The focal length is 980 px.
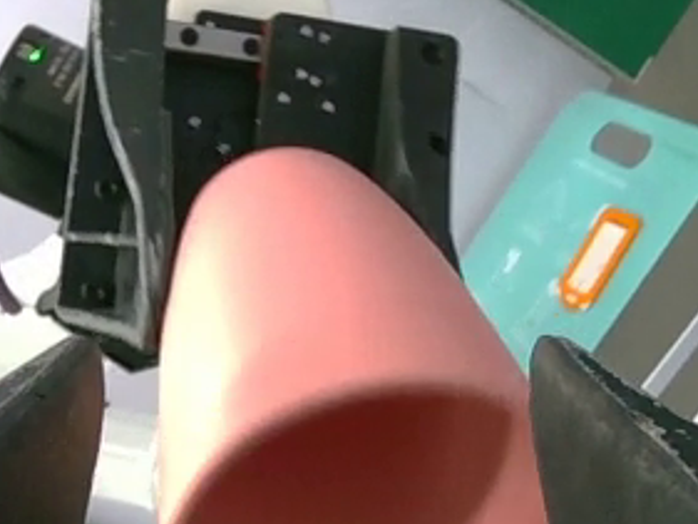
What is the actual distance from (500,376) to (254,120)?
0.171 m

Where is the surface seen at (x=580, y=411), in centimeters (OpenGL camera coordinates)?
(2.8, -1.8, -12.0)

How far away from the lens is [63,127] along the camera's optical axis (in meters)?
0.355

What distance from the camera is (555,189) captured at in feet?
2.793

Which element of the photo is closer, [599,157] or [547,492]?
[547,492]

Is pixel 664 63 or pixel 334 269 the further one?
pixel 664 63

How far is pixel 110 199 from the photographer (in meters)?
0.278

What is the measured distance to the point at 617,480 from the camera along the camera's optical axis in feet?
0.346

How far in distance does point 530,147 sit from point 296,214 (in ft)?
2.484

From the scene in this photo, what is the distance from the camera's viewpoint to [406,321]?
0.171 metres

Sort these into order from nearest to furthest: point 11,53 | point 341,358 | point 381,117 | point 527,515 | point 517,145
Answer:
1. point 341,358
2. point 527,515
3. point 381,117
4. point 11,53
5. point 517,145

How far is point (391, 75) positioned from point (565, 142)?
0.601m

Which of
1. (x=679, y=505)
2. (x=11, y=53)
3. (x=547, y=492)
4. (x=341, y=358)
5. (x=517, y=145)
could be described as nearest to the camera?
(x=679, y=505)

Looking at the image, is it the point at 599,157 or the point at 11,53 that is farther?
the point at 599,157

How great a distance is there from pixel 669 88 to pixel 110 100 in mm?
618

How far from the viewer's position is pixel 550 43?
0.910 m

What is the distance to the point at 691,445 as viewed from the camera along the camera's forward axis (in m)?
0.100

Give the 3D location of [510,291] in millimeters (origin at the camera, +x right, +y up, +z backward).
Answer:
(137, -25, -830)

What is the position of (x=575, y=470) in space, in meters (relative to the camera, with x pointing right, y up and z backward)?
(0.028, -0.026, -0.122)

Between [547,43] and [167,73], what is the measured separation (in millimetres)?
667

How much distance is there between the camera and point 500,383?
6.44 inches

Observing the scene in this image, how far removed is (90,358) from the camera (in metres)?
0.138

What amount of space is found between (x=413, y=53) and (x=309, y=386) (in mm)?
167
